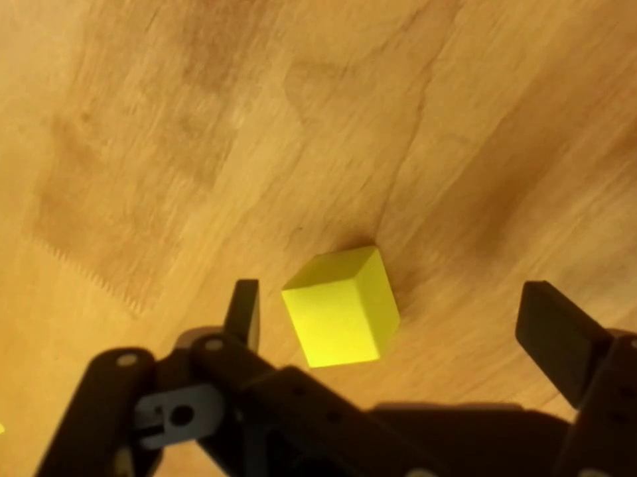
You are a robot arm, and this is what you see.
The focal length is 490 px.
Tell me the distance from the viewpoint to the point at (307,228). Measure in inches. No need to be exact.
Around 8in.
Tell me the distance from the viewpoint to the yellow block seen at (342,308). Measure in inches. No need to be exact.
Around 7in.
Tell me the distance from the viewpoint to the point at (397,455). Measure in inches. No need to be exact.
Around 3in.
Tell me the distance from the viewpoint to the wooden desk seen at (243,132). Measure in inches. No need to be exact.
Around 7in.
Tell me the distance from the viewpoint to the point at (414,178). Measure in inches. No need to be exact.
Around 7in.
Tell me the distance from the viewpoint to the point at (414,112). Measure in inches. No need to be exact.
Around 7in.
